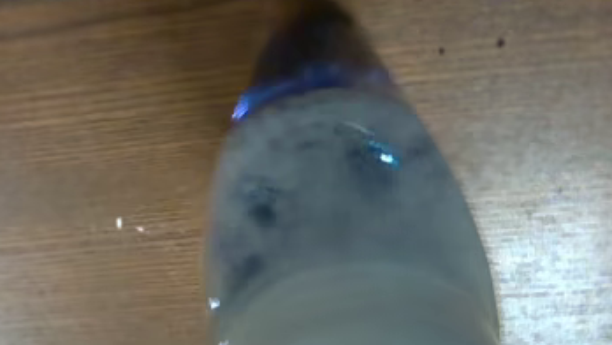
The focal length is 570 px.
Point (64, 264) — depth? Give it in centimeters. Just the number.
20.3
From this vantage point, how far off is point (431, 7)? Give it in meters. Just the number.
0.171
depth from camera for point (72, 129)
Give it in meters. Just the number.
0.184
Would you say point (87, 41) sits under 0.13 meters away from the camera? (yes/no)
no
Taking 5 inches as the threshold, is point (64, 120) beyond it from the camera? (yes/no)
yes
